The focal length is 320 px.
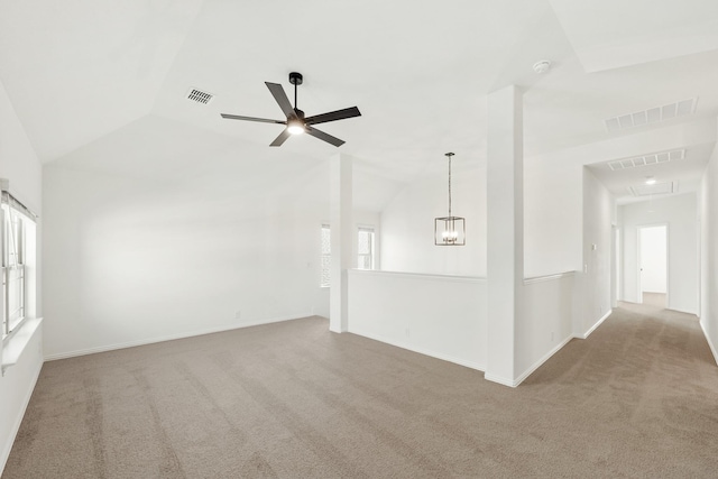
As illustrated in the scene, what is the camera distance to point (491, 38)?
2.56 metres

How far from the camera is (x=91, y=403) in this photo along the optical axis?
3010mm

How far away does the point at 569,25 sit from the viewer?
94.9 inches

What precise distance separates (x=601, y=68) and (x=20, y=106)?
489 cm

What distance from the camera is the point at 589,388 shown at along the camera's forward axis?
3213mm

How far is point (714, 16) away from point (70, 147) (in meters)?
6.20

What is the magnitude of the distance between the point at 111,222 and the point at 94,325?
1.46 m

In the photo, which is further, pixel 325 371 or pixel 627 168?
pixel 627 168

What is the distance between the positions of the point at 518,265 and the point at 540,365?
1.41 metres

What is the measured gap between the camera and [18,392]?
272 centimetres

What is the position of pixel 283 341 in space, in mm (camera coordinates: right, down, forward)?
(-1151, 1552, 4906)

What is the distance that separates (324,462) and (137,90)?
3.52 m

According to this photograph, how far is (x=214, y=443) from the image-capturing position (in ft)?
7.77

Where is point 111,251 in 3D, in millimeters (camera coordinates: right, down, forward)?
(-3545, 177, 4625)

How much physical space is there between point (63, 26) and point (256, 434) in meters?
2.92

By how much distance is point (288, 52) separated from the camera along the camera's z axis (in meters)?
2.72

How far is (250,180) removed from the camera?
221 inches

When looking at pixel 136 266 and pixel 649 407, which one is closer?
pixel 649 407

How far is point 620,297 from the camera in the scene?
8344mm

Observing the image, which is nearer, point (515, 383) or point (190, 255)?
point (515, 383)

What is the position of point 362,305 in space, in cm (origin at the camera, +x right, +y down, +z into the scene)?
(6, 107, 523)

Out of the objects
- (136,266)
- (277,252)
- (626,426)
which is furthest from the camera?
(277,252)

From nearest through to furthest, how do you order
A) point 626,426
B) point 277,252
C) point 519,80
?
point 626,426
point 519,80
point 277,252
